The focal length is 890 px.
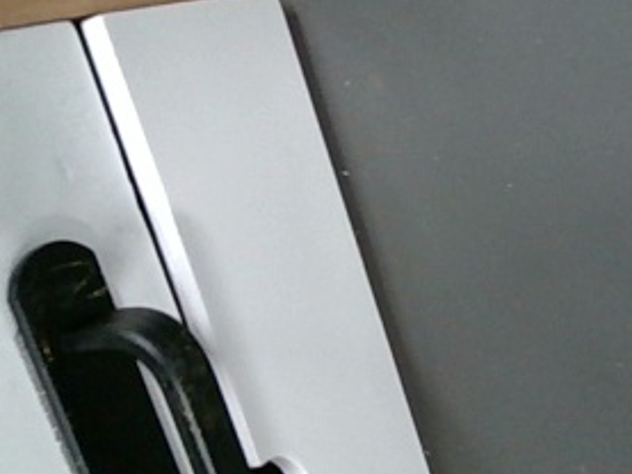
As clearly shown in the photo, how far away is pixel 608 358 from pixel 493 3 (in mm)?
141

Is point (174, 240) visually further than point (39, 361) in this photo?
Yes

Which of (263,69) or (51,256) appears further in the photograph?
(263,69)

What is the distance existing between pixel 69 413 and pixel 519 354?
0.189 meters

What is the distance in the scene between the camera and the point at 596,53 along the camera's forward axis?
29.9 cm

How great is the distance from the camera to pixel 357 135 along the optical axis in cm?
34.8

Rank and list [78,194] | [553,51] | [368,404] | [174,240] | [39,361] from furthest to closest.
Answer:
[368,404] → [553,51] → [174,240] → [78,194] → [39,361]

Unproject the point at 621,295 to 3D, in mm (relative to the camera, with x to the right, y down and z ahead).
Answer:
(114, 22, 322)

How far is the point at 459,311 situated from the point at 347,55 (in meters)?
0.110

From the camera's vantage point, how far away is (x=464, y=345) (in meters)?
0.357

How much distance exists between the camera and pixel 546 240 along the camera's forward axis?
0.328 metres

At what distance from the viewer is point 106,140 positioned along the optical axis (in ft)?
0.809

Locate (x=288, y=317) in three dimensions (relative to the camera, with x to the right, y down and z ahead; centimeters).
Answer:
(-0.9, 2.7, 29.5)

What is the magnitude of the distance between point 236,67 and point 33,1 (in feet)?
0.261

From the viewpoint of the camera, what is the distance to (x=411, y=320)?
36.3 centimetres

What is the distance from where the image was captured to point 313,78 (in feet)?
1.146

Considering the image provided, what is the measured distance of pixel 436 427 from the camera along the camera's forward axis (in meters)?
0.374

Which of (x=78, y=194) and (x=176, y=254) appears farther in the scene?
(x=176, y=254)

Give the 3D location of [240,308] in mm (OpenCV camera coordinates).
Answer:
(-22, 22, 274)

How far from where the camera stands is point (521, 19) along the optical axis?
30.7cm

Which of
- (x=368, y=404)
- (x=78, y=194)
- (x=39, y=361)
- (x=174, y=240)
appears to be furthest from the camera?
(x=368, y=404)

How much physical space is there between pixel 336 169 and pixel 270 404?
114 millimetres

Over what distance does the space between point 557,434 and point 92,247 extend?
20.7cm
